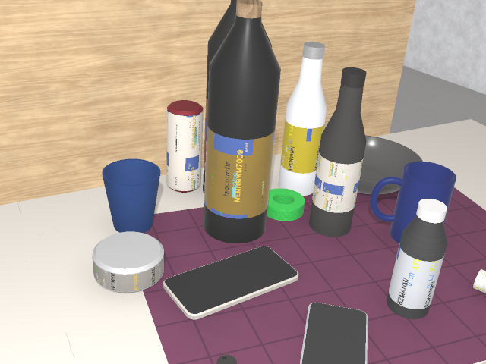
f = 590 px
<question>What's the depth to the bottle located at column 304, row 124 in inches? No need to be exact. Leave out the unit.</question>
<answer>34</answer>
<question>Figure out the depth difference between the spot at pixel column 88, row 171 and the closer cup located at column 131, row 199
(in inches) No need to be exact. Leave out the unit.</question>
<answer>16</answer>
<question>What's the distance to the spot at pixel column 225, row 150 from the camera position in inches? No need to be exact. Leave out the unit.</question>
<answer>29</answer>
<question>If I'm looking through this camera, how far away is the phone located at column 228, row 281 in inches? No need to be exact. Leave out the unit.</question>
<answer>28</answer>
<question>Which is closer: the spot at pixel column 350, row 225, the spot at pixel column 265, row 17?</question>
<answer>spot at pixel column 350, row 225</answer>
<question>The phone located at column 228, row 281 from the cup located at column 131, row 199, distance in inches? No need to be exact. Leave out the unit.</question>
<answer>7</answer>
<question>I'd like the distance from the camera to the spot at pixel column 294, row 158. (in inches) No need to be exact. Leave out the unit.</question>
<answer>35</answer>
<question>The spot at pixel column 336, row 82: how much farther than the spot at pixel column 447, row 257 in inches? No need to be exact. Leave out the unit.</question>
<answer>22</answer>
